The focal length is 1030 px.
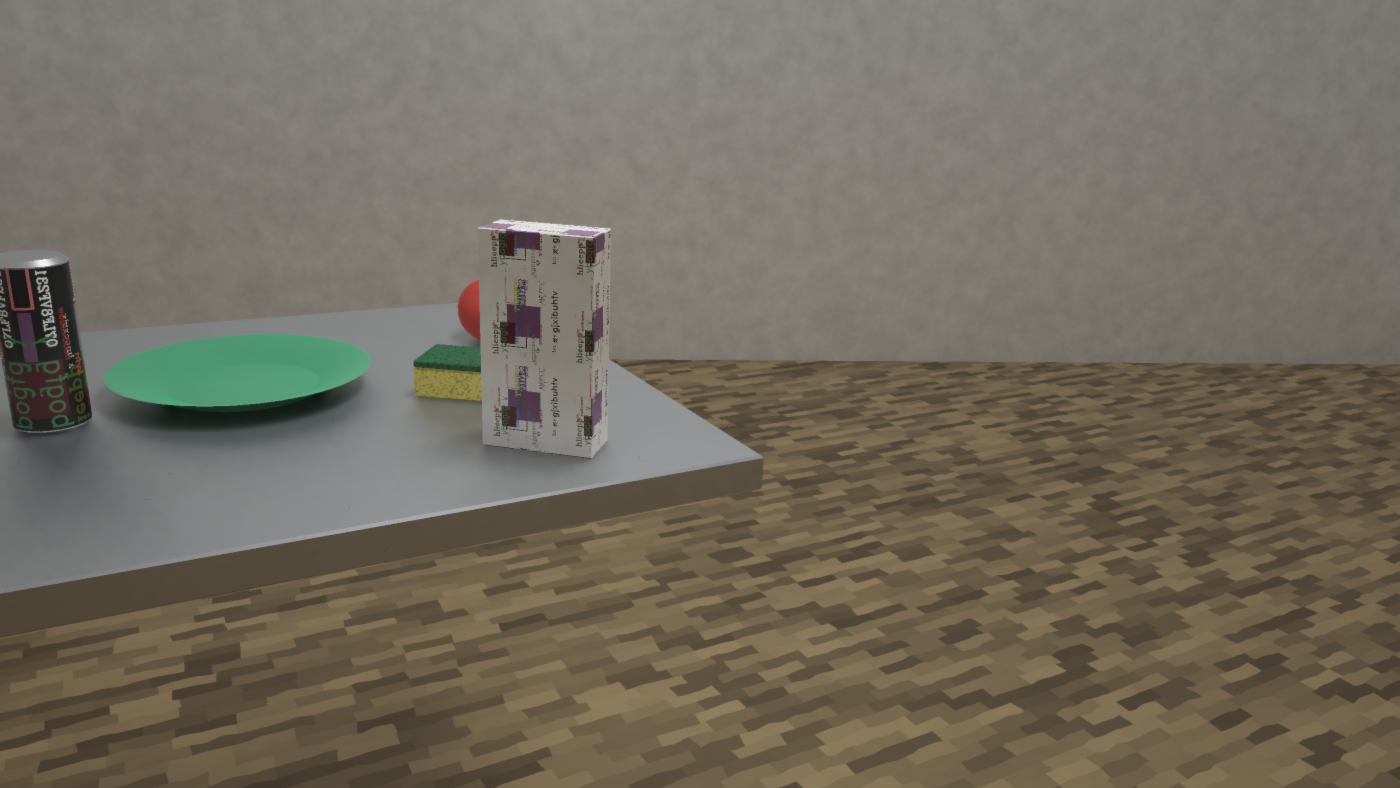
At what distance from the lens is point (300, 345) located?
0.991 meters

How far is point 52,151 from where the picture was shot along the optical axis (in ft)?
10.259

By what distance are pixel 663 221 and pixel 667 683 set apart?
6.507 ft

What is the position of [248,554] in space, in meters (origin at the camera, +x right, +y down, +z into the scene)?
(-0.277, 0.099, 0.635)

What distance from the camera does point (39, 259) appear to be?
755 mm

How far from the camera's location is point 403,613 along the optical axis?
1933 mm

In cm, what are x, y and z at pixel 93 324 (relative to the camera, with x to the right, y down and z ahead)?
(-193.8, -22.2, 330.3)

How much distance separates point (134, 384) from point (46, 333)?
0.111 meters

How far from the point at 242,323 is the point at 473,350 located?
33.8cm

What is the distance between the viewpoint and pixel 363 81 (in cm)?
317.5

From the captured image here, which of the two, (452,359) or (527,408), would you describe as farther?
(452,359)

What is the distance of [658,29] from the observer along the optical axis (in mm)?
3236

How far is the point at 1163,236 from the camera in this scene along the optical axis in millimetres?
3673

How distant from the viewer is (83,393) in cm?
79.9

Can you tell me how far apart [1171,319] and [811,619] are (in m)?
2.455

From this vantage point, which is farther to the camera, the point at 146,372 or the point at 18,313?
the point at 146,372

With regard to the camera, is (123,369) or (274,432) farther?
(123,369)
